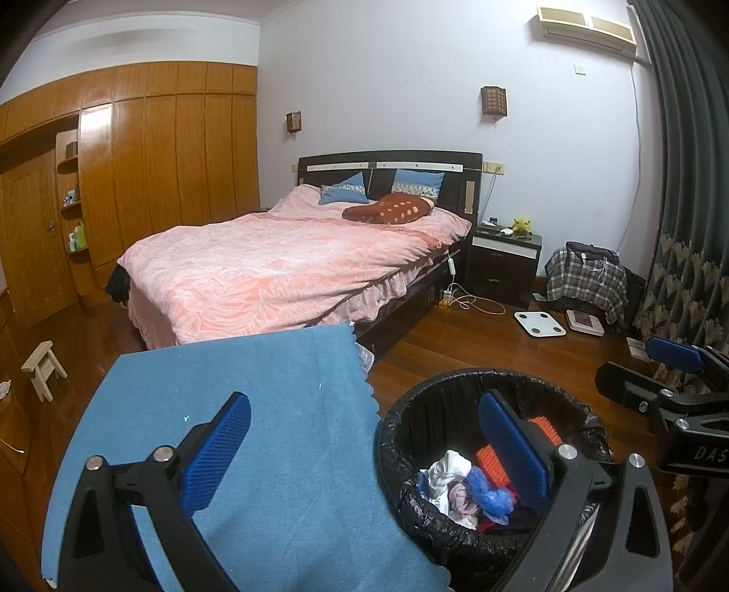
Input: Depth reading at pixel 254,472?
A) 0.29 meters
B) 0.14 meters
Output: A) 0.29 meters
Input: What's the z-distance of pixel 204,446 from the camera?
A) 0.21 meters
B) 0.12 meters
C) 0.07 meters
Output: C) 0.07 meters
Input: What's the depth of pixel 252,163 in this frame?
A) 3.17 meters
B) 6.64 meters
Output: A) 3.17 meters
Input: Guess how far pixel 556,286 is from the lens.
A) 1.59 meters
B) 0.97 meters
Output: A) 1.59 meters
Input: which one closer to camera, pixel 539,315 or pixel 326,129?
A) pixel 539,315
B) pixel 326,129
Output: A) pixel 539,315
